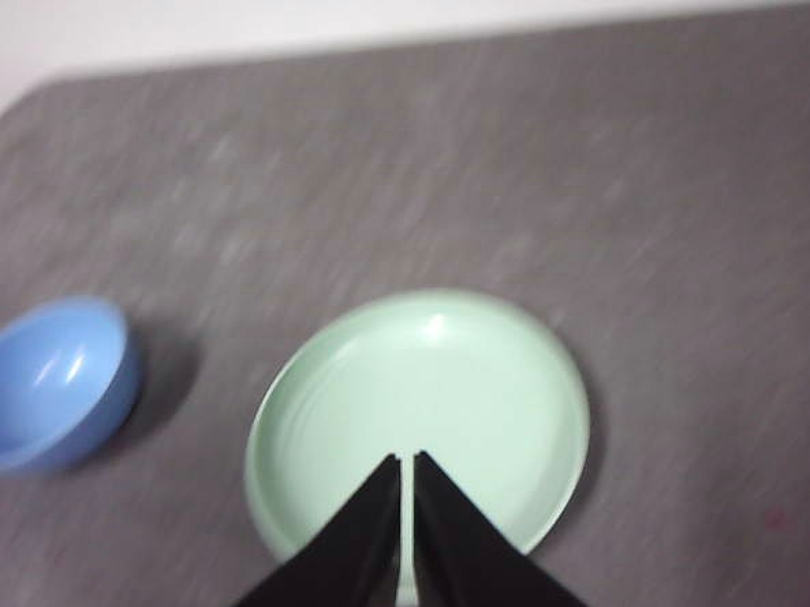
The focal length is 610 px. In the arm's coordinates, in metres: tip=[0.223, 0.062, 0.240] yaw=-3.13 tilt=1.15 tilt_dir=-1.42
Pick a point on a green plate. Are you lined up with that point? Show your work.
Green plate: pixel (445, 374)
Spot straight below the gripper: below the image
Gap right in the image ≈ -0.034 m
Gap up in the image ≈ 0.189 m
Image right, in the arm's axes = (cos(yaw), sin(yaw)) = (cos(-3.13), sin(-3.13)) = (-1.000, -0.012)
Image up, in the arm's axes = (-sin(yaw), cos(yaw)) = (0.012, -1.000)
Move = gap right × image right + gap up × image up = -0.034 × (-1.000, -0.012) + 0.189 × (0.012, -1.000) = (0.036, -0.189) m
New position = tip + move = (0.223, 0.062) + (0.036, -0.189) = (0.259, -0.127) m
Length of the move = √(0.036² + (-0.189)²) = 0.192 m
Lined up (within 0.02 m)? 0.192 ≥ 0.02, so no
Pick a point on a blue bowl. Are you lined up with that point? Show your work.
Blue bowl: pixel (48, 389)
Spot straight below the gripper: below the image
Gap right in the image ≈ -0.338 m
Gap up in the image ≈ 0.226 m
Image right, in the arm's axes = (cos(yaw), sin(yaw)) = (cos(-3.13), sin(-3.13)) = (-1.000, -0.012)
Image up, in the arm's axes = (-sin(yaw), cos(yaw)) = (0.012, -1.000)
Move = gap right × image right + gap up × image up = -0.338 × (-1.000, -0.012) + 0.226 × (0.012, -1.000) = (0.341, -0.222) m
New position = tip + move = (0.223, 0.062) + (0.341, -0.222) = (0.564, -0.160) m
Length of the move = √(0.341² + (-0.222)²) = 0.407 m
Lined up (within 0.02 m)? 0.407 ≥ 0.02, so no
